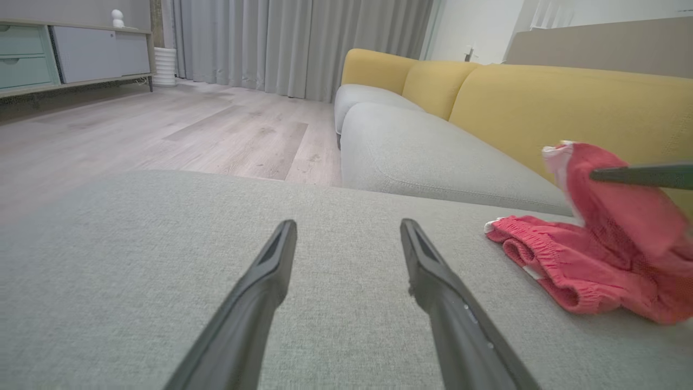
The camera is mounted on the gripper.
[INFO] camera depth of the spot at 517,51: 150.3 centimeters
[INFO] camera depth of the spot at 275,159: 144.8 centimeters
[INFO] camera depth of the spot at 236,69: 331.2 centimeters
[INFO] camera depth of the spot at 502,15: 170.0 centimeters
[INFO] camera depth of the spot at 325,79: 341.2 centimeters
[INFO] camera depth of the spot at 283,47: 320.6 centimeters
